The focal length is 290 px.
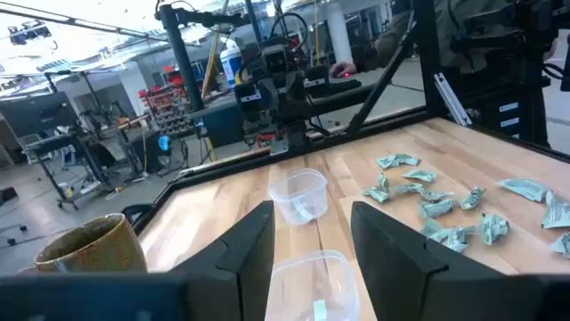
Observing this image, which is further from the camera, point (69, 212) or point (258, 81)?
point (69, 212)

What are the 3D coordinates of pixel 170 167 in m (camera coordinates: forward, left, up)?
(3.443, 1.401, -0.044)

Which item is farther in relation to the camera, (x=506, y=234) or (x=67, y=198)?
(x=67, y=198)

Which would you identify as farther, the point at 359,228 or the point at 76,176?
the point at 76,176

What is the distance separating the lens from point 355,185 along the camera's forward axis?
0.465 meters

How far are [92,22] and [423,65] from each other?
383.2 cm

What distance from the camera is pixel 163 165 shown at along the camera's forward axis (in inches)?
137.63

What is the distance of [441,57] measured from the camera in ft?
2.218

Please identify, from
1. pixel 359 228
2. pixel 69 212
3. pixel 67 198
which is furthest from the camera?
pixel 67 198

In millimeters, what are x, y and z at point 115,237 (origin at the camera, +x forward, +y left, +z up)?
(341, 206, -88)

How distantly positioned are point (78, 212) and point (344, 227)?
3325 mm

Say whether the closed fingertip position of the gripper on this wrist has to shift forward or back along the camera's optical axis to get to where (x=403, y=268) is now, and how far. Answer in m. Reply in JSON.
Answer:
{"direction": "back", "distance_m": 0.042}

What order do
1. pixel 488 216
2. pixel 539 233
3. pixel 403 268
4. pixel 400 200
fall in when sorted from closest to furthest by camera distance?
pixel 403 268 < pixel 539 233 < pixel 488 216 < pixel 400 200

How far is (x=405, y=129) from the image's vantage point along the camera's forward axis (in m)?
0.618

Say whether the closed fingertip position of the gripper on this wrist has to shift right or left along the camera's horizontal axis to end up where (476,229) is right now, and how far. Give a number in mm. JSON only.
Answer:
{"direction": "right", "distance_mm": 187}

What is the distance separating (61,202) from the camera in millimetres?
3250

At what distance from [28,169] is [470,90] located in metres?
5.557

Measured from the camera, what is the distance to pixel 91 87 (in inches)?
141.45

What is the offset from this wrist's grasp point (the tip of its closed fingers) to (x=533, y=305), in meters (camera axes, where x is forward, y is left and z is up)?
(-0.073, -0.021, 0.001)

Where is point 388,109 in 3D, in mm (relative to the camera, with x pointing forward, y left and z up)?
(750, -264, 141)

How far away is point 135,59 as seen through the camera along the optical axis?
12.198ft

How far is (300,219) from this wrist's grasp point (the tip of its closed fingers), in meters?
0.300

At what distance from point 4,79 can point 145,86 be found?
4.947 ft

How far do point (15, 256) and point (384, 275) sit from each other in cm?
327.9

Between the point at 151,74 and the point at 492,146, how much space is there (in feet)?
13.453

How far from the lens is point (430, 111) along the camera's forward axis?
0.657 meters

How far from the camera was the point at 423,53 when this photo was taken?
65.7cm
